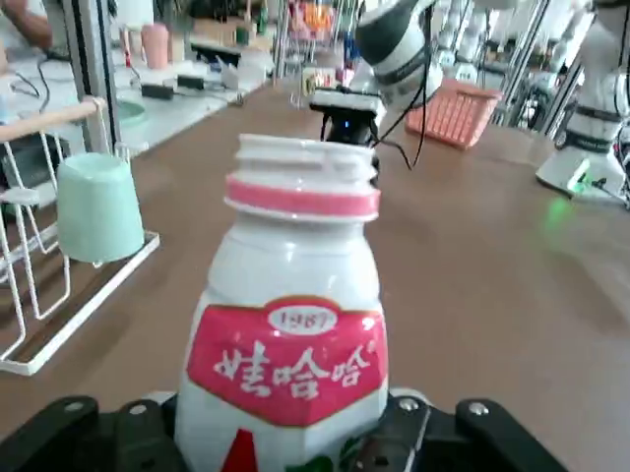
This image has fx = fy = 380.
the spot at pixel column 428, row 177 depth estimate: 92.2 cm
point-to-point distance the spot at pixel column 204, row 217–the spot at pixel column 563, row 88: 159.0 cm
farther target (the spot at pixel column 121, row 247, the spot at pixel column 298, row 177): the spot at pixel column 121, row 247
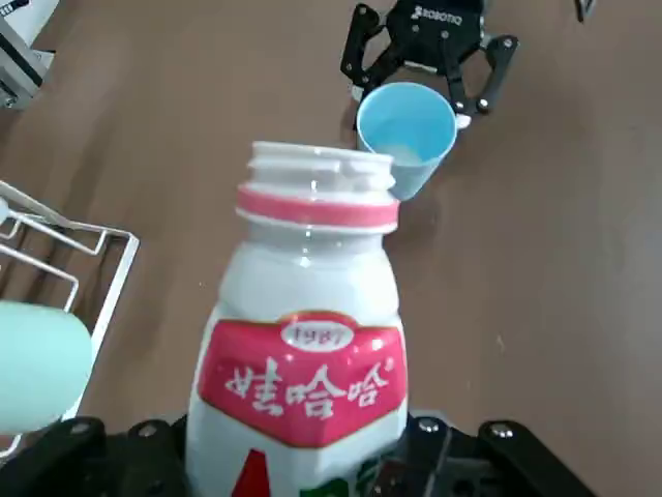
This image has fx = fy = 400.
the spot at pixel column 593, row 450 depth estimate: 30.7 cm
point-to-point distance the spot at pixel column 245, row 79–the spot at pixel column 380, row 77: 15.5 cm
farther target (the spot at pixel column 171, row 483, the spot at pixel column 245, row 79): the spot at pixel column 245, row 79
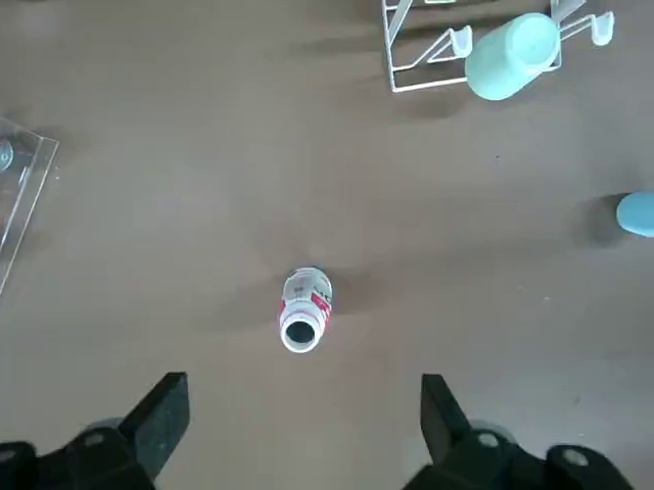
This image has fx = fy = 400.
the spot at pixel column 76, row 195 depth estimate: 55.3 cm
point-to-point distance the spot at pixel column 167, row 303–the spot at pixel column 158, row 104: 28.1 cm
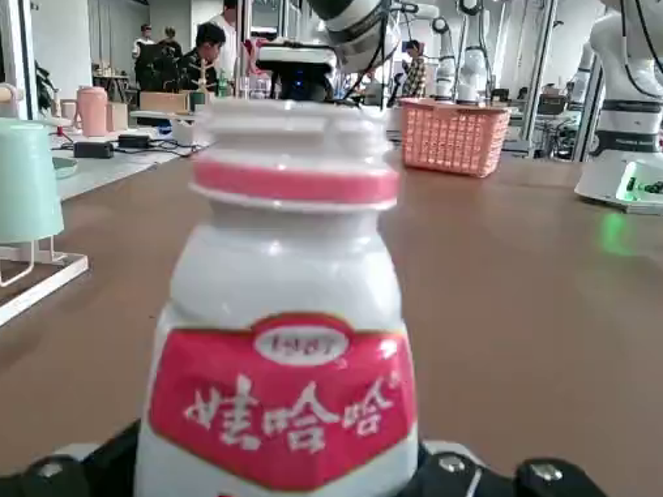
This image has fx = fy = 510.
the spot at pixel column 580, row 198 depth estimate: 110.0 cm
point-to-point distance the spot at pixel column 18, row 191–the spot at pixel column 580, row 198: 106.4 cm
